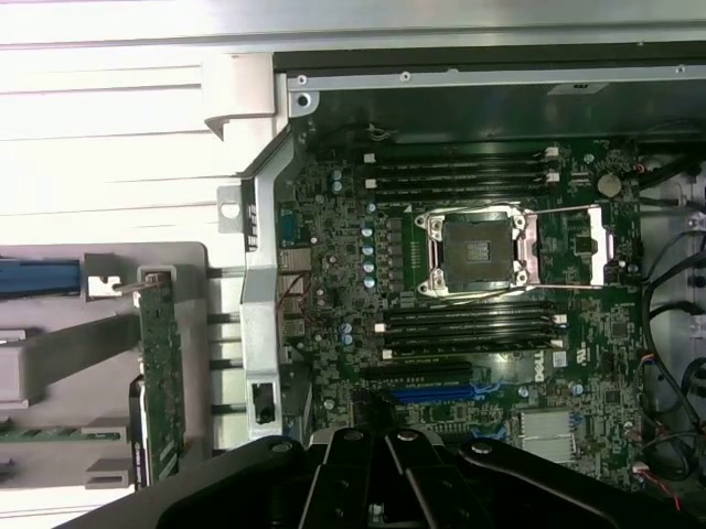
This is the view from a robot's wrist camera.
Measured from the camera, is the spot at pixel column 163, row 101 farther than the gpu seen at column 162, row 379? Yes
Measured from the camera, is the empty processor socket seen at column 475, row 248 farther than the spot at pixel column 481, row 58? Yes
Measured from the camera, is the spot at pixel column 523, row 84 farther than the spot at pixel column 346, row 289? No
